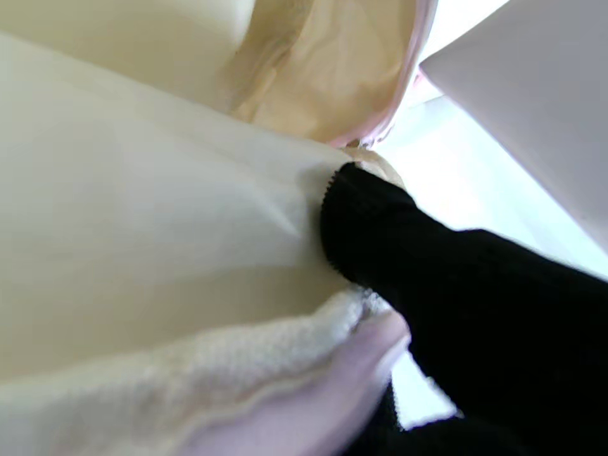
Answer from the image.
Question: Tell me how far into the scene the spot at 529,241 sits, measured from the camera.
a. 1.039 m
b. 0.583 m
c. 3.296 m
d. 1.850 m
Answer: b

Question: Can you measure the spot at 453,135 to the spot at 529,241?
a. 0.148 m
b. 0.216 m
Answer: b

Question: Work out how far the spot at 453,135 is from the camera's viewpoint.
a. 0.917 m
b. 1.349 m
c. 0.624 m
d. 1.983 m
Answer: c

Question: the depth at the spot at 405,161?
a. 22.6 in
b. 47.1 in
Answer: a

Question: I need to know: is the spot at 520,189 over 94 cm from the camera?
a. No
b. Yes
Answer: a

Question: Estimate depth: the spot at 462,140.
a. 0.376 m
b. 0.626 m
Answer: b

